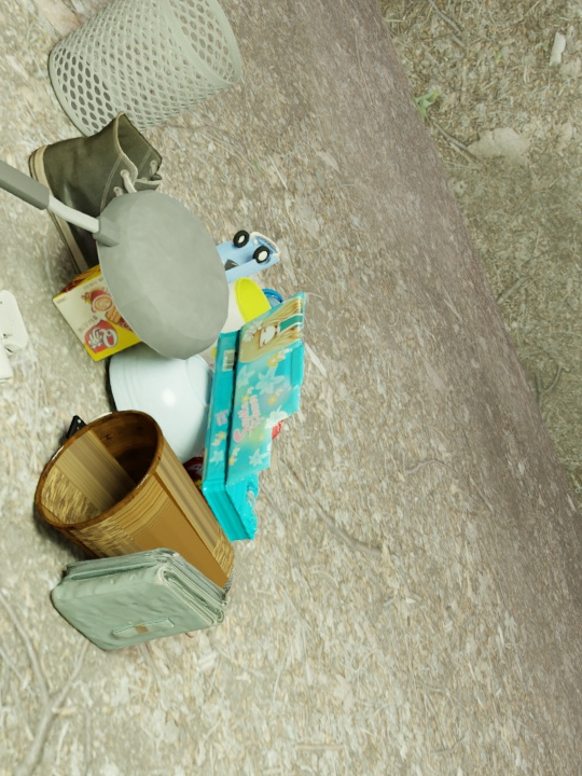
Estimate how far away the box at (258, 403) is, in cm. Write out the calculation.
Opposite edges: (266, 312), (241, 540)
Real size ≈ 23.5 cm
Apparent size = √((266 − 241)² + (540 − 312)²) = 229 px
Focal length ≈ 990 px
Depth = focal length × real size ÷ apparent size = 990 × 23.5 ÷ 229 = 101.6 cm
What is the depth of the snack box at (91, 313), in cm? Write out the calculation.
Opposite edges: (74, 279), (116, 353)
Real size ≈ 8.9 cm
Apparent size = √((116 − 74)² + (353 − 279)²) = 85 px
Depth = focal length × real size ÷ apparent size = 990 × 8.9 ÷ 85 = 103.7 cm
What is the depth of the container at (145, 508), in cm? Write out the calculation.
Opposite edges: (35, 510), (212, 512)
Real size ≈ 16.5 cm
Apparent size = √((212 − 35)² + (512 − 510)²) = 177 px
Depth = focal length × real size ÷ apparent size = 990 × 16.5 ÷ 177 = 92.3 cm
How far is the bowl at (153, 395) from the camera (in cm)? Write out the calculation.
Opposite edges: (182, 359), (183, 462)
Real size ≈ 11.1 cm
Apparent size = √((183 − 182)² + (462 − 359)²) = 103 px
Depth = focal length × real size ÷ apparent size = 990 × 11.1 ÷ 103 = 106.7 cm
